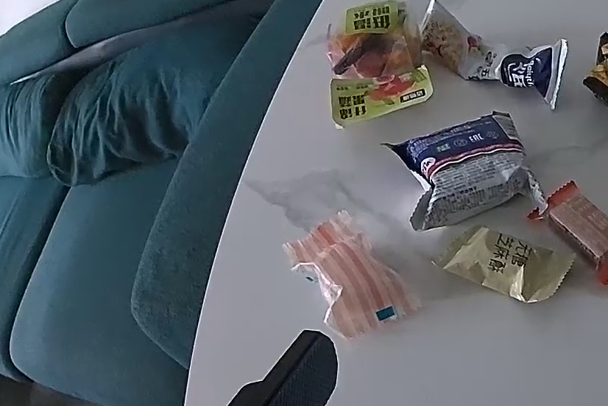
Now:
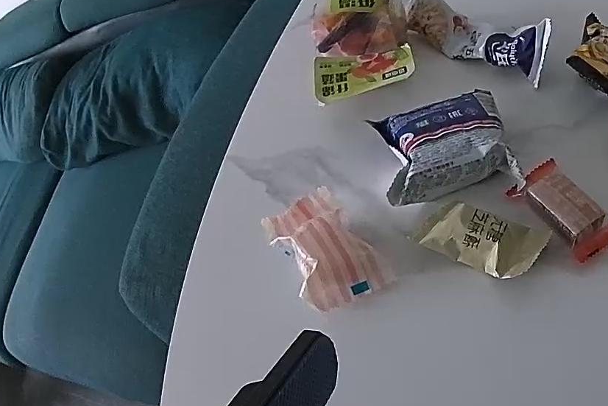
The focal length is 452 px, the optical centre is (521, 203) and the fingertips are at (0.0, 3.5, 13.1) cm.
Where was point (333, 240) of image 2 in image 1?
[357, 266]
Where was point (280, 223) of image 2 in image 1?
[301, 248]
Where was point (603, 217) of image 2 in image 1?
out of view
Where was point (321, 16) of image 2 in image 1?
[336, 37]
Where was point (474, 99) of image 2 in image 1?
[494, 122]
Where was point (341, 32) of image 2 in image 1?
[356, 54]
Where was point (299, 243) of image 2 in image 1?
[323, 269]
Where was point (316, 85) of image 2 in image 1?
[334, 108]
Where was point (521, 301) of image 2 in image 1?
[546, 324]
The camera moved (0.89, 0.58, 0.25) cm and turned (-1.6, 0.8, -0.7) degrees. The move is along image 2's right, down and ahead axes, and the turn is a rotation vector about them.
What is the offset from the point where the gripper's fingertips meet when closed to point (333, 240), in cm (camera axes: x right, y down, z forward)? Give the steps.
In image 1: (357, 266)
Lens distortion: too large to triangulate
Depth ≈ 21.2 cm
Right of the camera ≈ -9.5 cm
Down from the camera ≈ 1.8 cm
From the fingertips = (right, down, depth) - fingertips = (-9.5, 1.8, 21.2) - (0.0, 3.5, 13.1) = (-9.5, -1.7, 8.1) cm
Between the fingers? no
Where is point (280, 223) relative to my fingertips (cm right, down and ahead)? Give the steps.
In image 1: (301, 248)
Lens distortion: too large to triangulate
Depth ≈ 22.3 cm
Right of the camera ≈ -13.3 cm
Down from the camera ≈ 1.1 cm
From the fingertips = (right, down, depth) - fingertips = (-13.3, 1.1, 22.3) - (0.0, 3.5, 13.1) = (-13.3, -2.4, 9.2) cm
Between the fingers? no
